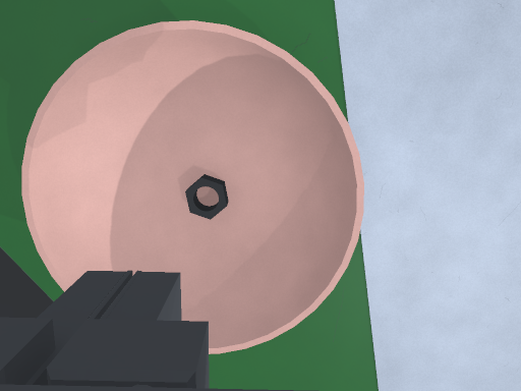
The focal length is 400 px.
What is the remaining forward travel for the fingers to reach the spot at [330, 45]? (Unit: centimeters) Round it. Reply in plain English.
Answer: Counting only the direction the gripper points, the spot at [330, 45] is ahead of the jaw tips by 12 centimeters.
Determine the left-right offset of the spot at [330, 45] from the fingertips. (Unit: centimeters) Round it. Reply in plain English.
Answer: Relative to the jaws, the side-to-side position of the spot at [330, 45] is 6 centimeters right.
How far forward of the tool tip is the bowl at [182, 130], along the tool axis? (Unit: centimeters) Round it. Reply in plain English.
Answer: Along where the gripper points, the separation between its tips and the bowl is 12 centimeters.
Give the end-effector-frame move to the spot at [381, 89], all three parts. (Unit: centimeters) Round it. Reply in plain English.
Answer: I can touch the spot at [381, 89] with my fingertips by moving 9 centimeters right, 6 centimeters up and 12 centimeters forward.
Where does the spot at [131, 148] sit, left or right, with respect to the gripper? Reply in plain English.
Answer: Aligning the TCP with the spot at [131, 148] requires a shift to the left.
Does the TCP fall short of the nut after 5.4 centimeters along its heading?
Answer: Yes
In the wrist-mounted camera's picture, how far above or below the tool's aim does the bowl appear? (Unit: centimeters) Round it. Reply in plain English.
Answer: In the tool frame, the up-or-down offset from the tool line to the bowl is 4 centimeters up.
